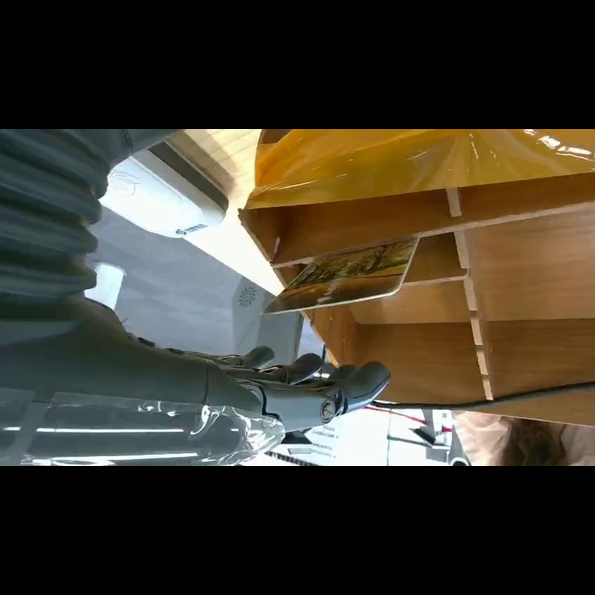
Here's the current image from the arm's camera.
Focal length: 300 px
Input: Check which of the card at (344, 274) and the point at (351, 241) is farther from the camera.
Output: The point at (351, 241)
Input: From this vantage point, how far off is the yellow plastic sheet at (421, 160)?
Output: 11.1 cm
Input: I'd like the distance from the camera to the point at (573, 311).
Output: 18.0 cm
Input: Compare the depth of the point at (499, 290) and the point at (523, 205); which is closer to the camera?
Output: The point at (523, 205)
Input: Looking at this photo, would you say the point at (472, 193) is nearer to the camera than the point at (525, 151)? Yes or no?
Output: No
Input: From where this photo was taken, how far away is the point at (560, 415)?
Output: 17.1 cm
